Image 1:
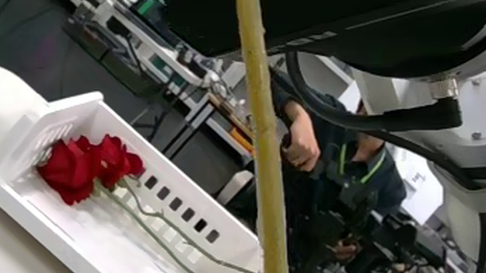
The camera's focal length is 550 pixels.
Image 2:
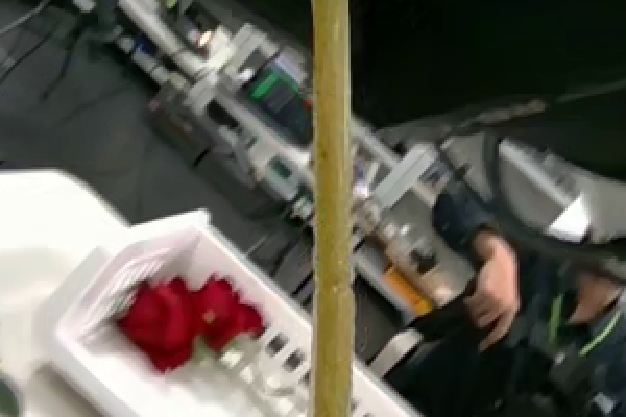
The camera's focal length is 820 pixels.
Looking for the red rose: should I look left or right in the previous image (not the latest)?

left

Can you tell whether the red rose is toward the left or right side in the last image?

left

